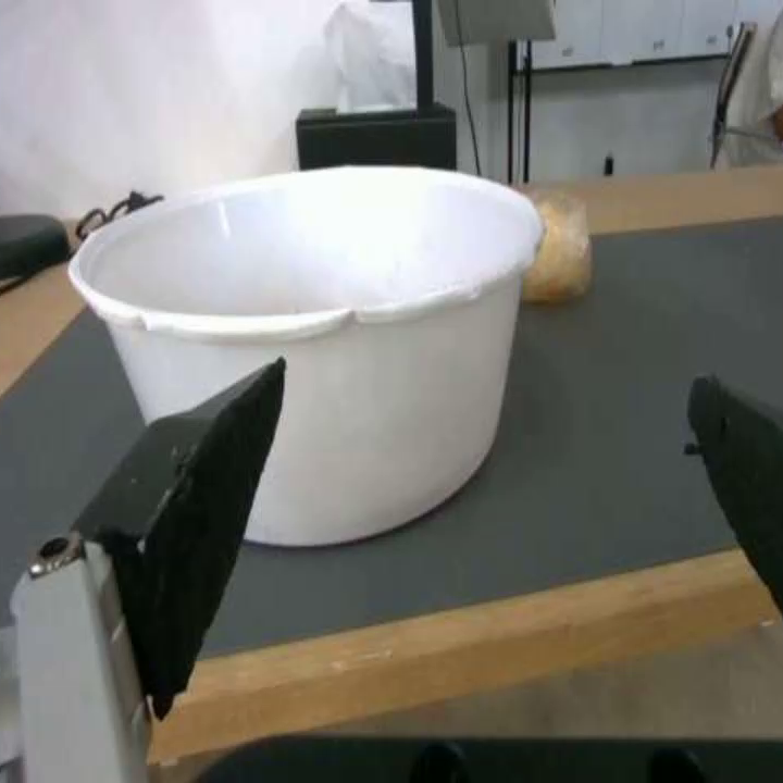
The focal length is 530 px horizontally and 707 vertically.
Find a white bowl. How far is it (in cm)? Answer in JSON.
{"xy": [314, 327], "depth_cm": 18.1}
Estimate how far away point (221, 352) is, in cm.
18.8
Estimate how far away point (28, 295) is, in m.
0.499
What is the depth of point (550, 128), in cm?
295.2
